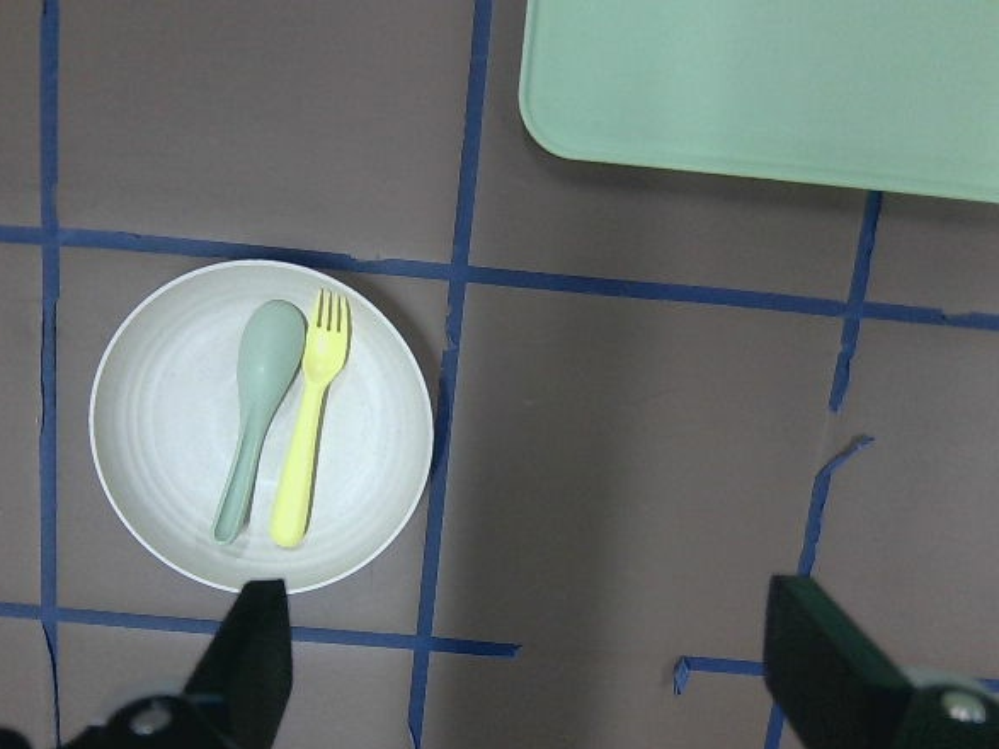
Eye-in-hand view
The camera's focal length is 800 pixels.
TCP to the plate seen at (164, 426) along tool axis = 321 mm.
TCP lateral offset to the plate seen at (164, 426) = Left: 205 mm.
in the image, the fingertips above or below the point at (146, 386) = Below.
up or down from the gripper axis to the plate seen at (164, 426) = Down.
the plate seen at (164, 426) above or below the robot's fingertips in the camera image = Above.
